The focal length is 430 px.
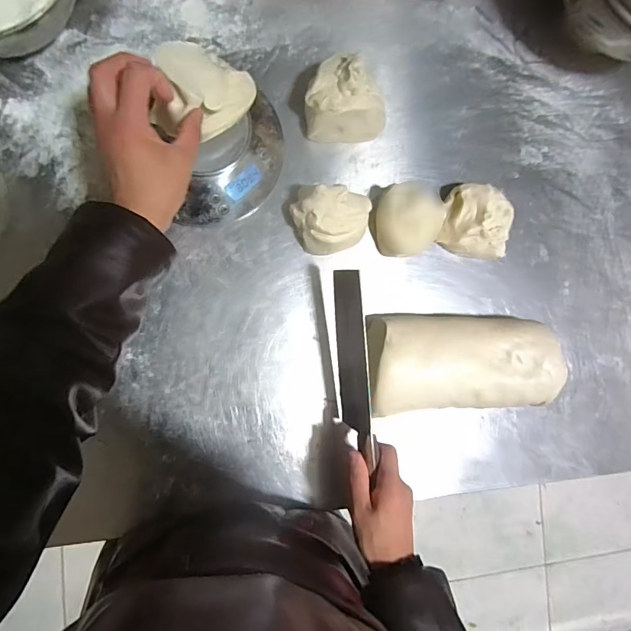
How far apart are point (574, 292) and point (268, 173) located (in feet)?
1.465

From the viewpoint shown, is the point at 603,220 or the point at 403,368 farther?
the point at 603,220

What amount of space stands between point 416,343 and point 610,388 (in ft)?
1.078

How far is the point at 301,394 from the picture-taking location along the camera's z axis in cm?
53.6

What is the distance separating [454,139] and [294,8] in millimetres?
262

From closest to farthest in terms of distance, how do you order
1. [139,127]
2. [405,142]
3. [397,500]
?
[139,127], [397,500], [405,142]

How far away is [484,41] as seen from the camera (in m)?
0.577

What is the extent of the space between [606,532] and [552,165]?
57.07 inches

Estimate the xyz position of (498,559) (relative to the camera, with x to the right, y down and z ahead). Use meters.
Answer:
(0.587, 0.783, 1.385)

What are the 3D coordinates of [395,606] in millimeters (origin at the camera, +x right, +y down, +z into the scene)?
(75, 271, 403)

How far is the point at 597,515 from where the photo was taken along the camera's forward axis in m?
1.454

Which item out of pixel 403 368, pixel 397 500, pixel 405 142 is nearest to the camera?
pixel 397 500

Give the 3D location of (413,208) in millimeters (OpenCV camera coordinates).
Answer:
(118, -128, 515)

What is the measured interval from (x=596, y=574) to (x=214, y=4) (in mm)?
1901

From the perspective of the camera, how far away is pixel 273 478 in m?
0.521

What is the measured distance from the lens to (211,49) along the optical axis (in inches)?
20.43

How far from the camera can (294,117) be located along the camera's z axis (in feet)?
1.752

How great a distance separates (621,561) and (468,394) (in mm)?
1497

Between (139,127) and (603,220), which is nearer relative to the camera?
(139,127)

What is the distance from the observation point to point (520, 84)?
587 mm

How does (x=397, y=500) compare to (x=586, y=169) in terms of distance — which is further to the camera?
(x=586, y=169)

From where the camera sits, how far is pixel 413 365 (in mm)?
495

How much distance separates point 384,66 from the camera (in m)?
0.561
